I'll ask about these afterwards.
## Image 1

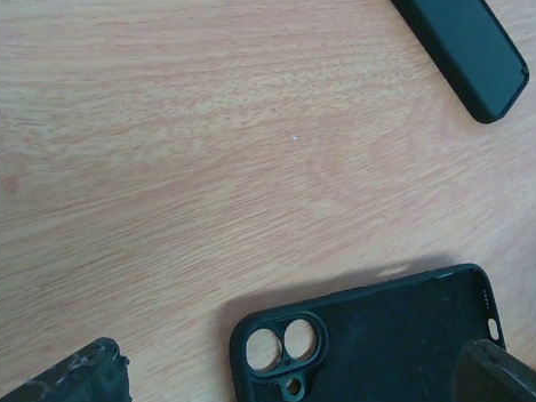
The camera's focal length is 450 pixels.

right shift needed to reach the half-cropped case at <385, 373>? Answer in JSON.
{"value": true}
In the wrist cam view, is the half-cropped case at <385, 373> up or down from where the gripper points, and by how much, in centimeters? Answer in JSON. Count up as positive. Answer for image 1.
{"up_cm": -8.7}
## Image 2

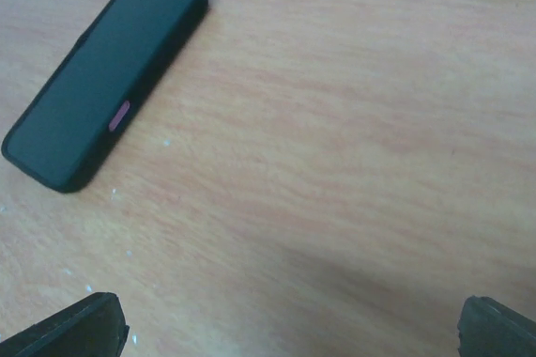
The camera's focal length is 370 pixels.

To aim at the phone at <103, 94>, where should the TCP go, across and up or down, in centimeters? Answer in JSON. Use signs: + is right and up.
{"right_cm": -10.8, "up_cm": 2.8}
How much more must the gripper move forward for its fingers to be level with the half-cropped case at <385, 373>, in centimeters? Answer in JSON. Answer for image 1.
{"value_cm": 8.0}
